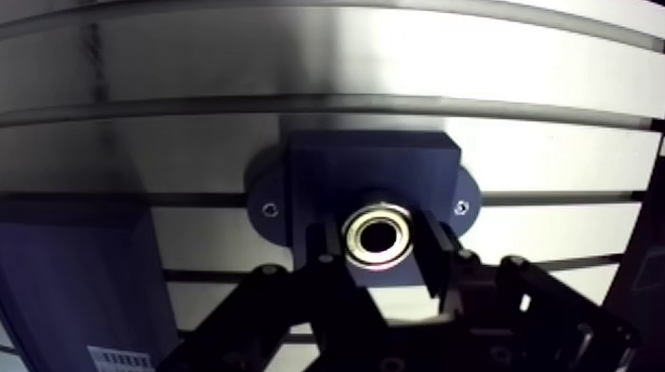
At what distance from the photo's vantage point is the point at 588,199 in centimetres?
22.6

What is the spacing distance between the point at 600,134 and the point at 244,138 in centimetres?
19.9

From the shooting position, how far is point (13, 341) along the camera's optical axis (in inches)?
8.26

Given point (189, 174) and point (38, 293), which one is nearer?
point (189, 174)

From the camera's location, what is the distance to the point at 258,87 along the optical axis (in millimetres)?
183

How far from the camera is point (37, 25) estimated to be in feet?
0.53

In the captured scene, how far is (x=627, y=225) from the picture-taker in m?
0.23

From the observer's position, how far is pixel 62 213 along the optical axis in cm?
18.6

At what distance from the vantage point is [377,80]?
7.28 inches

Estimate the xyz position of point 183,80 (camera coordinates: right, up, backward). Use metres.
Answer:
(-0.068, 0.049, -0.178)

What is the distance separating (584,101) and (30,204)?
313mm

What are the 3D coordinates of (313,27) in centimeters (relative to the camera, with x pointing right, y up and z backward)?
(-0.8, 6.9, -17.3)

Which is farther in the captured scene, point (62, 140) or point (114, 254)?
point (114, 254)

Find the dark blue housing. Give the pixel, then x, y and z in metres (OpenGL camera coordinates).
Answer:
(373, 165), at (0.018, 0.009, -0.178)

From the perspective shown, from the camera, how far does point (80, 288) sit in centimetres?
21.9

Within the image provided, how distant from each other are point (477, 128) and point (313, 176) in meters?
0.09

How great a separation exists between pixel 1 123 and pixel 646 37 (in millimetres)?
386

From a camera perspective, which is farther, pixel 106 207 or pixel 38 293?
pixel 38 293

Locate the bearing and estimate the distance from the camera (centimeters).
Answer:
[381,239], 18.2 centimeters
